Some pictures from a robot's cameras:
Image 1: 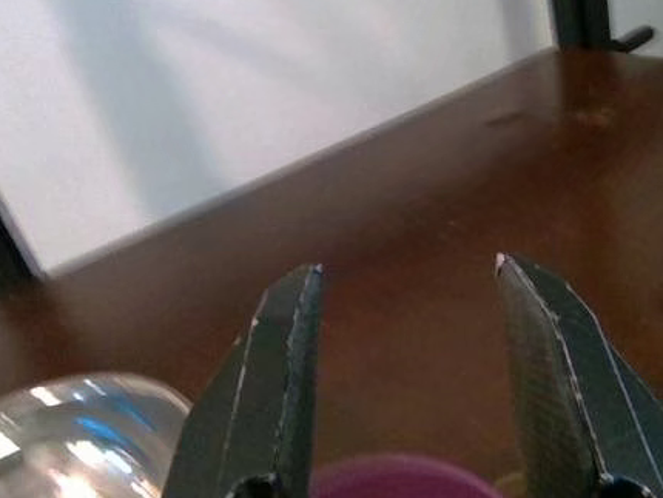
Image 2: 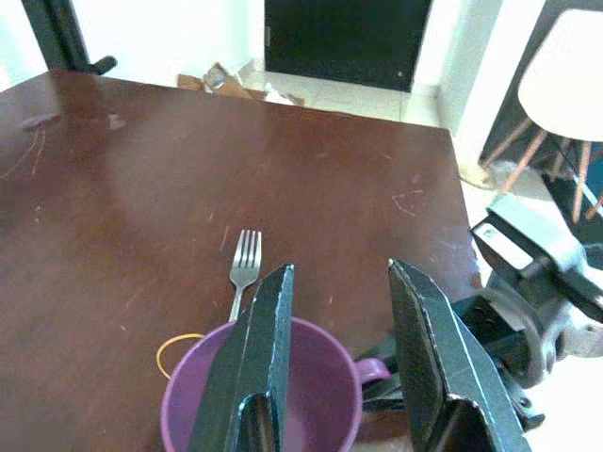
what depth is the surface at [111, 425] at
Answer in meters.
~0.250 metres
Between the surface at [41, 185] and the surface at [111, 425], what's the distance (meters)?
~0.318 metres
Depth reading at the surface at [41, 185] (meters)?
~0.446 metres
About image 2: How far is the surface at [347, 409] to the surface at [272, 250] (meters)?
~0.200 metres
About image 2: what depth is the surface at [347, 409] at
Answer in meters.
~0.213 metres
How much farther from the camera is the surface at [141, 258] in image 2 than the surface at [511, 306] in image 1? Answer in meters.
0.271 metres
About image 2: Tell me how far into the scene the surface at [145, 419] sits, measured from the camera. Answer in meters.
~0.254 metres
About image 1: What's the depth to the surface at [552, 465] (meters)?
~0.079 metres
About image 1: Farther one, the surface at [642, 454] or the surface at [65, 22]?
The surface at [65, 22]
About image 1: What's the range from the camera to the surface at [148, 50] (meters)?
~0.584 metres
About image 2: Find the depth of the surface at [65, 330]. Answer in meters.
~0.306 metres
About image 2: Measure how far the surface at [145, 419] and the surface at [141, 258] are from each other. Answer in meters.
~0.159 metres
